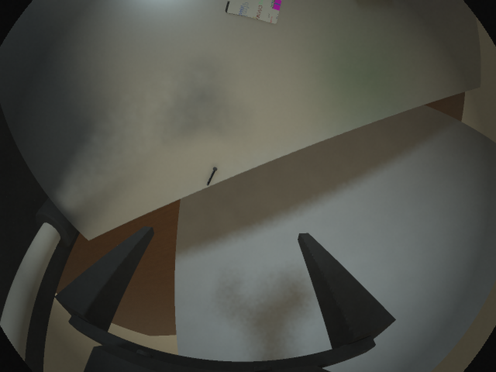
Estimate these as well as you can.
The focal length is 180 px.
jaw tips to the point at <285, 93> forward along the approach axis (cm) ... 10.5
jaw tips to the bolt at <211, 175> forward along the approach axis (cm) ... 10.6
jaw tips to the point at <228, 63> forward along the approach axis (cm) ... 8.6
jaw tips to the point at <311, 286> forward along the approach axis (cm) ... 13.8
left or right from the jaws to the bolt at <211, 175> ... left
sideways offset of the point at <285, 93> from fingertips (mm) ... right 61
